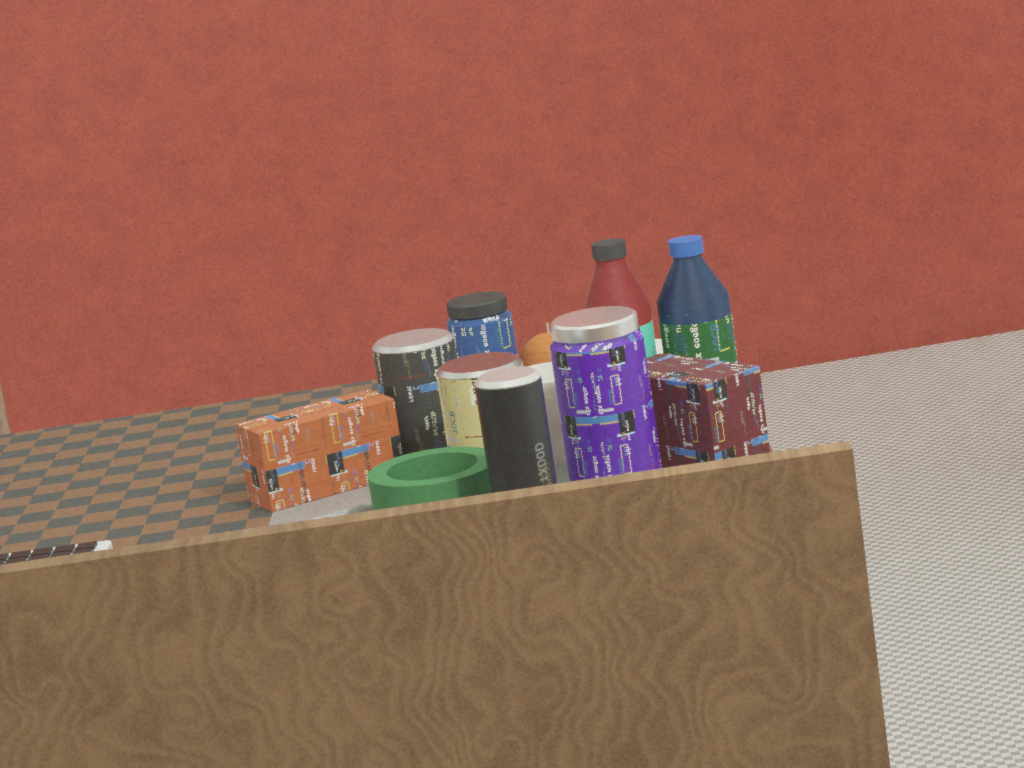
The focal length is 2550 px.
### Quick one: the jar located at [603, 393] nearer the lens than the spot at pixel [916, 747]?
Yes

### Find the distance between the box located at [317, 449] and the can located at [515, 429]. (in cm)
29

### Find the depth of the can located at [515, 429]. (in cm)
198

### I want to know how far the spot at pixel [383, 389] is from the jar located at [603, 393]. (in cm)
29

### how far is it the spot at pixel [691, 378] to the spot at pixel [264, 410]
(in cm)
61

